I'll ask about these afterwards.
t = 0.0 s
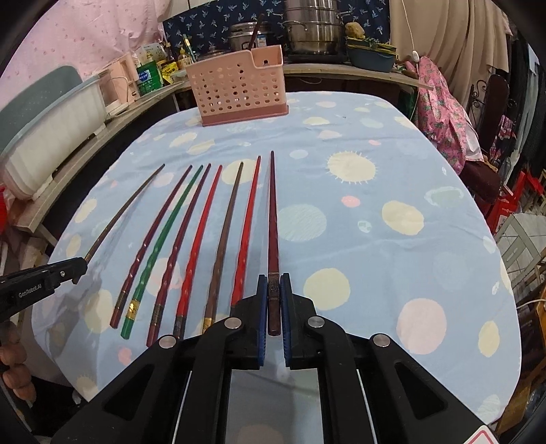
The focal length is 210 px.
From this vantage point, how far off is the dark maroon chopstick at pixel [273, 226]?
198mm
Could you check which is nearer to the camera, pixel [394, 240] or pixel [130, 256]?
Pixel [394, 240]
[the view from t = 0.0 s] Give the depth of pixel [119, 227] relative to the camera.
234mm
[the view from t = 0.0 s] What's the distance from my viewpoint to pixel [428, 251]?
158mm
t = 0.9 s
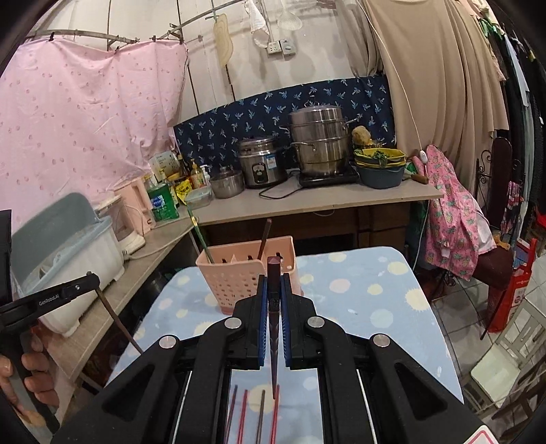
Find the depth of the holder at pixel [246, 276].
380mm
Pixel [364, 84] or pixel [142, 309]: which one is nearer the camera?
Pixel [142, 309]
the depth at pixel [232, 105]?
1148mm
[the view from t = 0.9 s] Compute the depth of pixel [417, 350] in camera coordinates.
254mm
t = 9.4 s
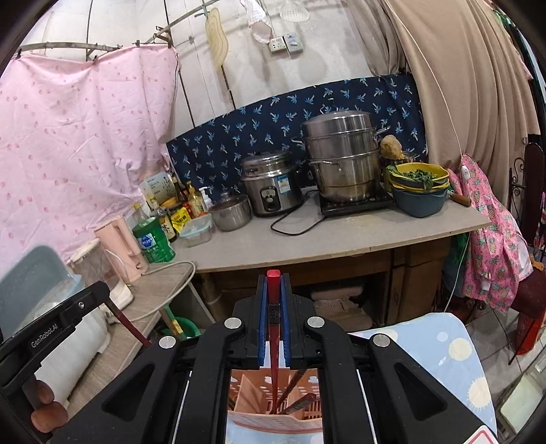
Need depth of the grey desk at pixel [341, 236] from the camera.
651mm
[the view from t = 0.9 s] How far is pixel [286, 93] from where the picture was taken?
1073mm
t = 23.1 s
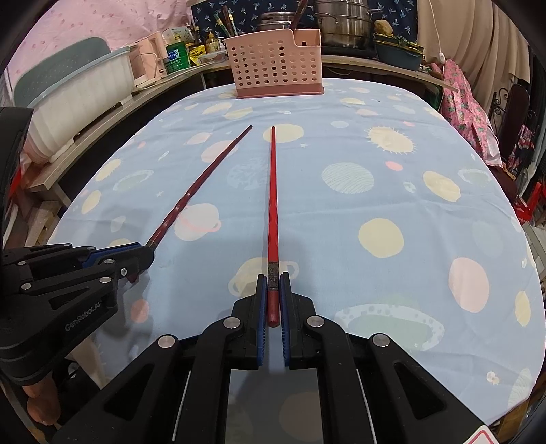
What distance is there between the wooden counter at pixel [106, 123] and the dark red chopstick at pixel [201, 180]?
392mm
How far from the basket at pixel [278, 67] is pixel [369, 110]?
195mm
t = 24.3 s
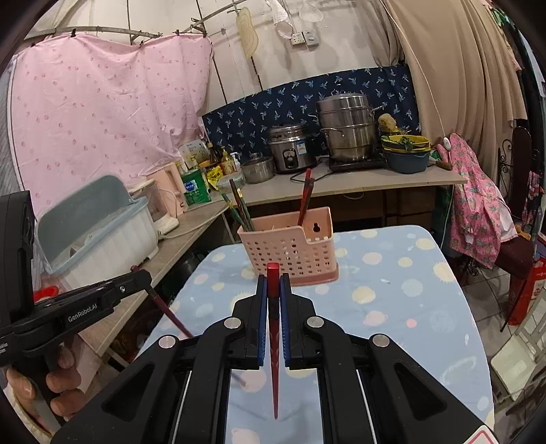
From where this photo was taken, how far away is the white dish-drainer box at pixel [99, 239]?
420mm
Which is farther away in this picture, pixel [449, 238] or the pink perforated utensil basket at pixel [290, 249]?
Pixel [449, 238]
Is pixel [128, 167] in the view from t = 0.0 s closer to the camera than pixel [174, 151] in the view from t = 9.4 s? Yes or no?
Yes
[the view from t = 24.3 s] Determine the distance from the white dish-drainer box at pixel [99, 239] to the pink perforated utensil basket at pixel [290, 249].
497mm
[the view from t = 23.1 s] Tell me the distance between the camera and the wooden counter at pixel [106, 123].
330mm
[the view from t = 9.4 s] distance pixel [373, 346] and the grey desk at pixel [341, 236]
617mm
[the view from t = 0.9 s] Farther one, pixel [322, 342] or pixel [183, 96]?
Pixel [183, 96]
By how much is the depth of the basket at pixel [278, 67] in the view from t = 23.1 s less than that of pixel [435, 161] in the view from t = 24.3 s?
474mm
